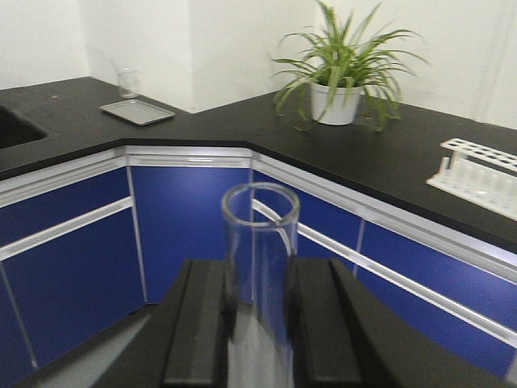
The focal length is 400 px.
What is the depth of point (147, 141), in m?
1.165
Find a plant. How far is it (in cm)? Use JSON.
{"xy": [340, 60], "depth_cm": 124.9}
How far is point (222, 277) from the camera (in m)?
0.109
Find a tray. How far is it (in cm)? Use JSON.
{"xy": [139, 112], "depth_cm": 132.7}
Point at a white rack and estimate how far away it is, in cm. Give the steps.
Location: (489, 187)
Opposite edges: (471, 201), (492, 149)
Size in pixels = sqrt((492 - 471)^2 + (201 - 149)^2) = 56 px
Actual size ≈ 12.9 cm
Depth = focal length * actual size / size in pixels = 400 * 12.9 / 56 = 92.1 cm
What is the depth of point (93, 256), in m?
1.236
